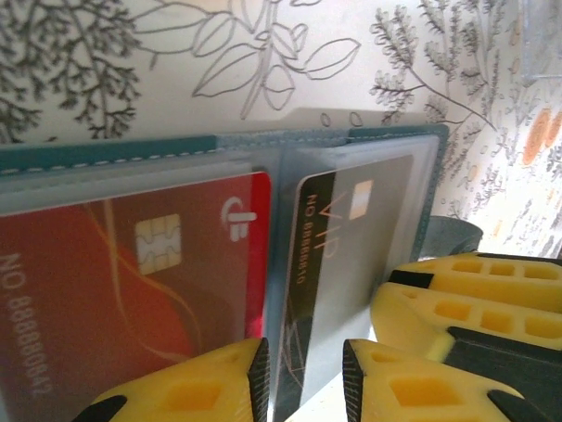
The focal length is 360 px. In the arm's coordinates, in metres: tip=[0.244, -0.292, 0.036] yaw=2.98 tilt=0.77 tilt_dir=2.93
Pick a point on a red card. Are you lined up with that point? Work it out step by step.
Red card: at (121, 277)
Going straight down, the gripper lands at: (286, 339)
Offset right in the image ≈ -0.035 m
Offset up in the image ≈ 0.039 m
Image right, in the arm's axes = (cos(yaw), sin(yaw)) = (cos(2.98), sin(2.98)) = (-0.987, 0.161)
Image up, in the arm's axes = (-sin(yaw), cos(yaw)) = (-0.161, -0.987)
Move = offset right × image right + offset up × image up = -0.035 × (-0.987, 0.161) + 0.039 × (-0.161, -0.987) = (0.028, -0.044) m
Goal = tip + move = (0.244, -0.292) + (0.028, -0.044) = (0.272, -0.336) m
Distance to move = √(0.028² + (-0.044)²) = 0.052 m
Lined up (within 0.02 m)? 0.052 ≥ 0.02, so no
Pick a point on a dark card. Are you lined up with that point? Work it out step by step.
Dark card: at (347, 231)
Going straight down, the gripper lands at: (286, 339)
Offset right in the image ≈ 0.023 m
Offset up in the image ≈ 0.025 m
Image right, in the arm's axes = (cos(yaw), sin(yaw)) = (cos(2.98), sin(2.98)) = (-0.987, 0.161)
Image up, in the arm's axes = (-sin(yaw), cos(yaw)) = (-0.161, -0.987)
Move = offset right × image right + offset up × image up = 0.023 × (-0.987, 0.161) + 0.025 × (-0.161, -0.987) = (-0.027, -0.021) m
Goal = tip + move = (0.244, -0.292) + (-0.027, -0.021) = (0.217, -0.313) m
Distance to move = √((-0.027)² + (-0.021)²) = 0.034 m
Lined up (within 0.02 m)? 0.034 ≥ 0.02, so no
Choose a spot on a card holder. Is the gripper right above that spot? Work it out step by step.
Card holder: at (112, 153)
Going straight down, the gripper lands at: (286, 339)
Offset right in the image ≈ -0.027 m
Offset up in the image ≈ 0.056 m
Image right, in the arm's axes = (cos(yaw), sin(yaw)) = (cos(2.98), sin(2.98)) = (-0.987, 0.161)
Image up, in the arm's axes = (-sin(yaw), cos(yaw)) = (-0.161, -0.987)
Move = offset right × image right + offset up × image up = -0.027 × (-0.987, 0.161) + 0.056 × (-0.161, -0.987) = (0.018, -0.060) m
Goal = tip + move = (0.244, -0.292) + (0.018, -0.060) = (0.262, -0.352) m
Distance to move = √(0.018² + (-0.060)²) = 0.063 m
Lined up (within 0.02 m)? 0.063 ≥ 0.02, so no
